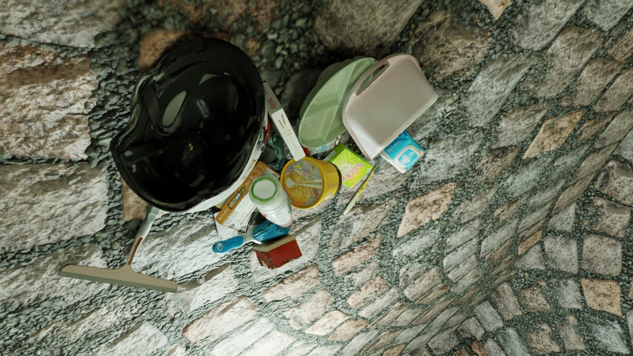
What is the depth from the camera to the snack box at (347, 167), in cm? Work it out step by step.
Edges: (336, 146), (367, 176)
Actual size parallel to the image plane ≈ 11.1 cm
Apparent size = √((367 - 336)² + (176 - 146)²) = 43 px
Focal length ≈ 450 px
Distance = focal length · actual size / apparent size = 450 · 11.1 / 43 = 116.2 cm
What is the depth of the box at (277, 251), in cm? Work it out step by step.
Edges: (258, 259), (298, 246)
Actual size parallel to the image plane ≈ 10.9 cm
Apparent size = √((298 - 258)² + (259 - 246)²) = 42 px
Distance = focal length · actual size / apparent size = 450 · 10.9 / 42 = 116.8 cm
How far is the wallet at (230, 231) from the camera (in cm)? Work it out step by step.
Edges: (213, 221), (263, 219)
Actual size parallel to the image plane ≈ 11.9 cm
Apparent size = √((263 - 213)² + (221 - 219)²) = 50 px
Distance = focal length · actual size / apparent size = 450 · 11.9 / 50 = 107.1 cm
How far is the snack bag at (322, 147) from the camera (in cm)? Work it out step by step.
Edges: (304, 151), (339, 142)
Actual size parallel to the image plane ≈ 8.4 cm
Apparent size = √((339 - 304)² + (151 - 142)²) = 36 px
Distance = focal length · actual size / apparent size = 450 · 8.4 / 36 = 105.0 cm
